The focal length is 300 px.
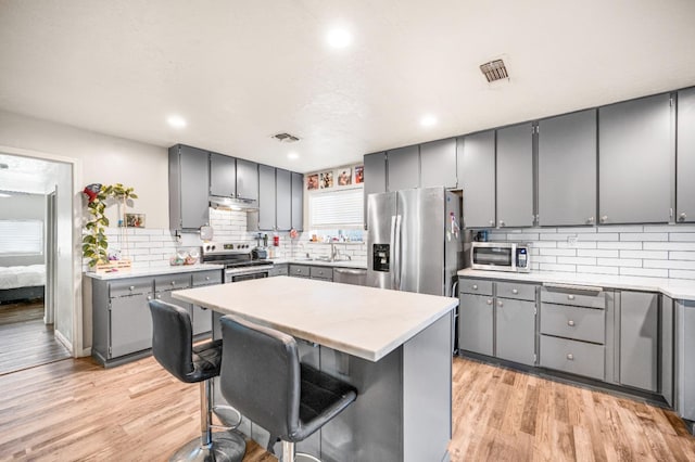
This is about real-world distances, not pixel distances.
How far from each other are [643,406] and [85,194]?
5526 mm

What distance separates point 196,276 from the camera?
368 centimetres

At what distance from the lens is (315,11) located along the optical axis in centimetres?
159

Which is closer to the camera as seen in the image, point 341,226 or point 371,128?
point 371,128

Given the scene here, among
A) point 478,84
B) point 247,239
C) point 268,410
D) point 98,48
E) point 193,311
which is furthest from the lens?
point 247,239

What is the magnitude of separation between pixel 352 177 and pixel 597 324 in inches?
138

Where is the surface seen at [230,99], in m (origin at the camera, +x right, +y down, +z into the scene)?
(-1.01, -1.14, 2.59)

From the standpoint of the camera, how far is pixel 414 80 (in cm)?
228

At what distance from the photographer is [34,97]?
2512 millimetres

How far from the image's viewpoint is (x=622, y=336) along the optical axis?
94.3 inches

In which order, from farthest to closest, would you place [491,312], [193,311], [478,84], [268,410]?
[193,311]
[491,312]
[478,84]
[268,410]

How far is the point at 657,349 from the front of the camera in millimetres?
2264

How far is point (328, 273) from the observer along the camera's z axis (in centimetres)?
435

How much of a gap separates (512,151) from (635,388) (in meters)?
2.31

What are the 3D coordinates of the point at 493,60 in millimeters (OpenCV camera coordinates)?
(985, -1154, 2014)

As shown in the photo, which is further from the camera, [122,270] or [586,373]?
[122,270]

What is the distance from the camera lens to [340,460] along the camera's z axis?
4.68 ft

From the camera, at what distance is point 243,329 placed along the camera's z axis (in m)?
1.10

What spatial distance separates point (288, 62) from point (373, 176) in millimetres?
2313

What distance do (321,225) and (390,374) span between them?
4.11m

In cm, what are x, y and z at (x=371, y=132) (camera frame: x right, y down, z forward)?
(28, -113, 342)

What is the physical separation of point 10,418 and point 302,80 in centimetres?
328

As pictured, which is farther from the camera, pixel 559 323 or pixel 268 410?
pixel 559 323
